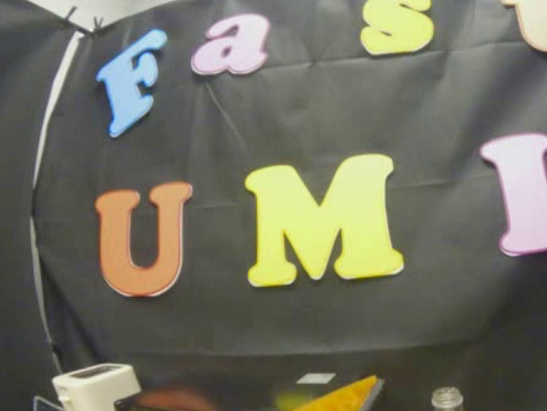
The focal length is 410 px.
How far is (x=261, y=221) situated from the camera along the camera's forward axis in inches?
37.07

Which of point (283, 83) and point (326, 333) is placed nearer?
point (326, 333)

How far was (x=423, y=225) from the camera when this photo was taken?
81.0 cm

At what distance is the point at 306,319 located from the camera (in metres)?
0.855

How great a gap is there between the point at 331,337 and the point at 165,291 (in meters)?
0.428

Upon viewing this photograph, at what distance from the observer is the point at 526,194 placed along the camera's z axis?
72.7 centimetres

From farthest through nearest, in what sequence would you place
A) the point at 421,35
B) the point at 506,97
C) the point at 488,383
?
the point at 421,35 → the point at 506,97 → the point at 488,383

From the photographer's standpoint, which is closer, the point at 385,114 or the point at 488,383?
the point at 488,383

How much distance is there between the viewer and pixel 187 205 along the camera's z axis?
983 millimetres

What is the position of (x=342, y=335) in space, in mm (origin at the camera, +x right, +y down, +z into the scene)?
(134, 316, 818)

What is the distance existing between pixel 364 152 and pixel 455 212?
266 mm

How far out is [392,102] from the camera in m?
0.904

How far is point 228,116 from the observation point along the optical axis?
103.0cm

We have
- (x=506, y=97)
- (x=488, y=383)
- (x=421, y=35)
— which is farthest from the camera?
(x=421, y=35)

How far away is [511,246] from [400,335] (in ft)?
1.070

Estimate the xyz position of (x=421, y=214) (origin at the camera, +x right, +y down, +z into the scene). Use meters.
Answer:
(0.318, 0.021, 0.818)

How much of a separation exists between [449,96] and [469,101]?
51mm

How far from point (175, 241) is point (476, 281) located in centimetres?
71.5

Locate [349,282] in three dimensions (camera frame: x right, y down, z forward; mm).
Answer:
(159, 187, 841)

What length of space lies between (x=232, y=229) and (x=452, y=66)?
697 mm

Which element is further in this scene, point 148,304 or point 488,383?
point 148,304

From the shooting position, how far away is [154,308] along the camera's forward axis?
93.7cm

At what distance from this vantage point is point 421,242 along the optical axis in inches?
31.62
